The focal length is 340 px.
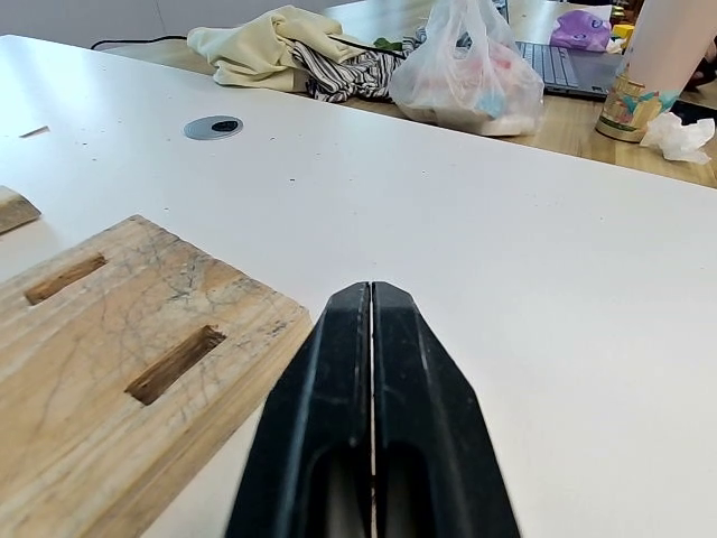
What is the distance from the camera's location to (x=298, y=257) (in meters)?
0.229

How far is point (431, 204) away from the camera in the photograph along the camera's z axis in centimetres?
27.9

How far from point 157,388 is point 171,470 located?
0.030 metres

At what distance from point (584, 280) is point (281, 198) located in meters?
0.228

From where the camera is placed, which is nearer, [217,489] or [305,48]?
[217,489]

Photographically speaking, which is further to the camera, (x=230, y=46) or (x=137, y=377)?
(x=230, y=46)

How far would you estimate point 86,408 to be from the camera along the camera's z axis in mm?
124

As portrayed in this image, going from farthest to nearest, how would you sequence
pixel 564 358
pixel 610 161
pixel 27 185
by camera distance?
pixel 610 161 → pixel 27 185 → pixel 564 358

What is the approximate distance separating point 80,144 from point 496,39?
1.607 feet

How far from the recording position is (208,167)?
1.027ft

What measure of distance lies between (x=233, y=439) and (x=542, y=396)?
5.55 inches

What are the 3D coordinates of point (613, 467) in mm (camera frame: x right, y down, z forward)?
(102, 77, 140)

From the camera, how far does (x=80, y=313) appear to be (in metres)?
0.155

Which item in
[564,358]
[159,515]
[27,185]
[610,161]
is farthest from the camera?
[610,161]

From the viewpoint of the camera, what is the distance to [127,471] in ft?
0.365

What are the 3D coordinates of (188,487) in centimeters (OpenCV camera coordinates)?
(-6.7, 7.9, 12.9)

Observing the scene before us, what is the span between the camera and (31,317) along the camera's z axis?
6.01 inches

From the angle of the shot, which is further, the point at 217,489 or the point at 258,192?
the point at 258,192

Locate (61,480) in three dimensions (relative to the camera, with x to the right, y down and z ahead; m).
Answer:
(-0.098, 0.064, 0.108)

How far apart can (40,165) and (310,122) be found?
260 mm

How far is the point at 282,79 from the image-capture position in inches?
18.42

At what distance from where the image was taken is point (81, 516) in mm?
103

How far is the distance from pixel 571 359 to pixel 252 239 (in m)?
0.210
